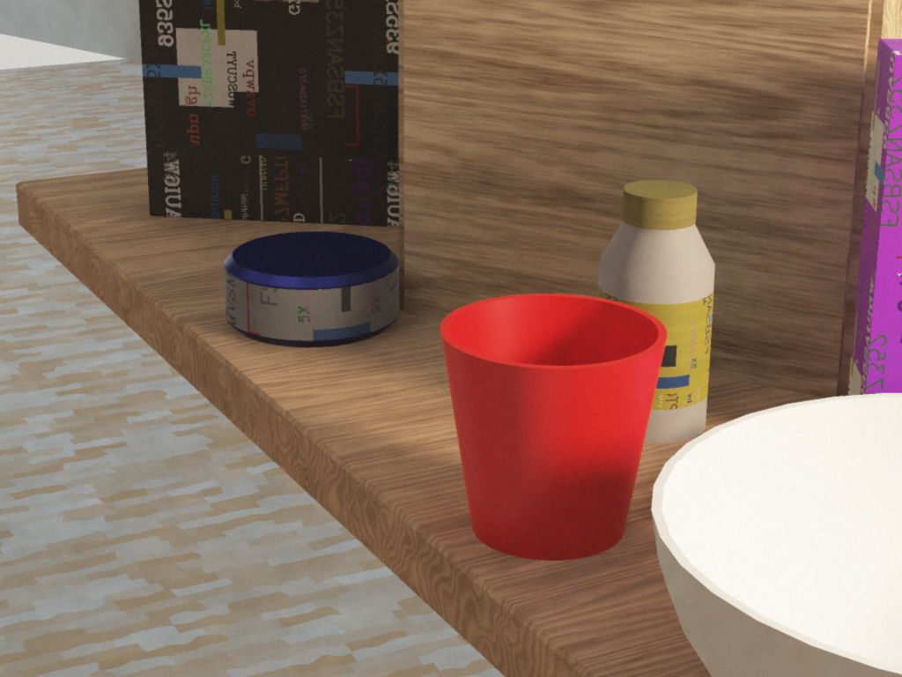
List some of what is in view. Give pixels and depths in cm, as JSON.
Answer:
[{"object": "can", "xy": [312, 288], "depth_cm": 84.0}]

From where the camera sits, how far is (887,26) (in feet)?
2.448

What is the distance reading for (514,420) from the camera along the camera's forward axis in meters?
0.620

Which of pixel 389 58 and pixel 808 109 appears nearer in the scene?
pixel 808 109

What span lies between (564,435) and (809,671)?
19.1 centimetres

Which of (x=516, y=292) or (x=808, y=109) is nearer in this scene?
(x=808, y=109)

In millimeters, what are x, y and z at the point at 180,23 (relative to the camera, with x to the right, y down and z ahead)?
(-154, -179, 1025)

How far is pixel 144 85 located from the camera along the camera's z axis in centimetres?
104.0

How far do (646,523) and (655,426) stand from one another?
0.255ft

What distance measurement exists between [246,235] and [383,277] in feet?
0.635

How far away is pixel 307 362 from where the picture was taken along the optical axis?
835 millimetres

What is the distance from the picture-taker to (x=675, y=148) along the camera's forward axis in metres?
0.800

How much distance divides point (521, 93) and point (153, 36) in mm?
290

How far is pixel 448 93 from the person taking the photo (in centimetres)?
85.2

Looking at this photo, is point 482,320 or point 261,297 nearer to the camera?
point 482,320

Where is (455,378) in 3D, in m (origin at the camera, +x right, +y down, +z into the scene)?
(0.002, 0.014, 0.634)

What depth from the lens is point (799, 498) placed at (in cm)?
58.8

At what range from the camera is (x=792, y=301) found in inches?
31.18
